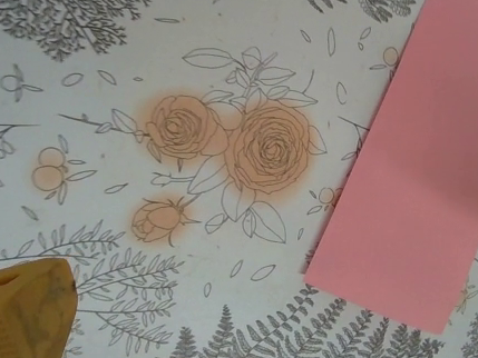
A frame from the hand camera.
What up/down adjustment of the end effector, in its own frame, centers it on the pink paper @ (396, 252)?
95 mm down.
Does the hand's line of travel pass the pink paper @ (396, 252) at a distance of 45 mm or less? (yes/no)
No.
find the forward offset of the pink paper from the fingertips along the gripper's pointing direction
110 mm.
